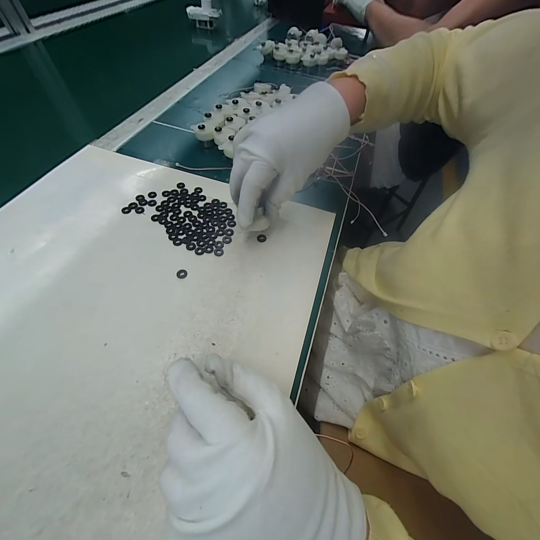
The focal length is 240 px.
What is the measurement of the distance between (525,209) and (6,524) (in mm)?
387

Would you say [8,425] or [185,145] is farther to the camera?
[185,145]

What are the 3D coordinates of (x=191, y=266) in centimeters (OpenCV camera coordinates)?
(-8.5, -0.4, 26.1)

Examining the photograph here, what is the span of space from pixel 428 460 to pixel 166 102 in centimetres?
60.5

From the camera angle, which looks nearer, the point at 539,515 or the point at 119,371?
the point at 539,515

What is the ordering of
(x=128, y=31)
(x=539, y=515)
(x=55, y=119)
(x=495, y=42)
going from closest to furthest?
1. (x=539, y=515)
2. (x=495, y=42)
3. (x=128, y=31)
4. (x=55, y=119)

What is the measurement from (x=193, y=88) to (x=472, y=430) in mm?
624

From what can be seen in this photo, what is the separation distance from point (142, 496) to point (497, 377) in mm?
248

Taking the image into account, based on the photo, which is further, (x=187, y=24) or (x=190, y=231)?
(x=187, y=24)

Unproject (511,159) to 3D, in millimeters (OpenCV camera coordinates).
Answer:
(181, -83, 181)

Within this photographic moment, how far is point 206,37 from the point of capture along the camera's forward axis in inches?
26.28

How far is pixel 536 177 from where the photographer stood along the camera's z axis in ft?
0.52

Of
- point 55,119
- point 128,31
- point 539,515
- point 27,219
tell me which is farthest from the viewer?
point 55,119

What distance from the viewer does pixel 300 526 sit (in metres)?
0.13

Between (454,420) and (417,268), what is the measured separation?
0.12 m

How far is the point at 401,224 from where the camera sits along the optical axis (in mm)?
1252

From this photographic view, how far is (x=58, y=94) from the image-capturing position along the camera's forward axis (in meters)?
0.66

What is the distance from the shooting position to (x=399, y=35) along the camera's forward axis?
1.859 feet

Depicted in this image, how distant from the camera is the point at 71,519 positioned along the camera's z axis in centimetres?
15.6

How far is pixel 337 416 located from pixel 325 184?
1.023ft

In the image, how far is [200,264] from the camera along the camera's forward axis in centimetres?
26.5

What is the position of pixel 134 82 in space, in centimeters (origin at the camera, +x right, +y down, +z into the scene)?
(-39.8, -55.1, 71.0)

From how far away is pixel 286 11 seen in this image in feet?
2.42
